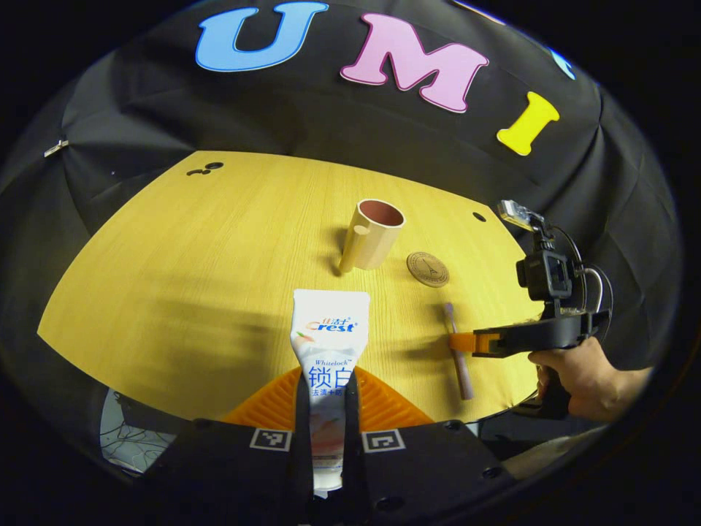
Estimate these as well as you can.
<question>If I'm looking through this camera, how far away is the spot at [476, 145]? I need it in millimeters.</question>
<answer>549</answer>
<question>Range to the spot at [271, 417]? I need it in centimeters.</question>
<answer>7.7</answer>
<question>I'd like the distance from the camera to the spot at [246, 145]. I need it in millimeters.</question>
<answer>588</answer>
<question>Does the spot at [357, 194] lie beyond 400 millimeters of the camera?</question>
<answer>Yes</answer>
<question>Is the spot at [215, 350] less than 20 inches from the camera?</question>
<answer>Yes</answer>
